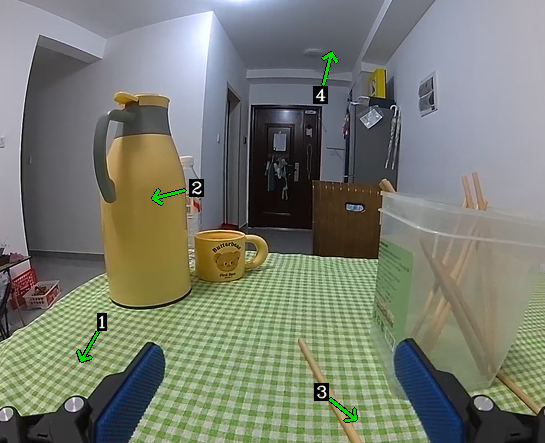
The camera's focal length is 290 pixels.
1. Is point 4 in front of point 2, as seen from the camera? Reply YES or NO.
NO
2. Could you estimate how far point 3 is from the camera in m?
0.19 m
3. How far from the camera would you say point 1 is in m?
0.24 m
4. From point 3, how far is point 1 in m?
0.29 m
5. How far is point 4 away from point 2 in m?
3.96 m
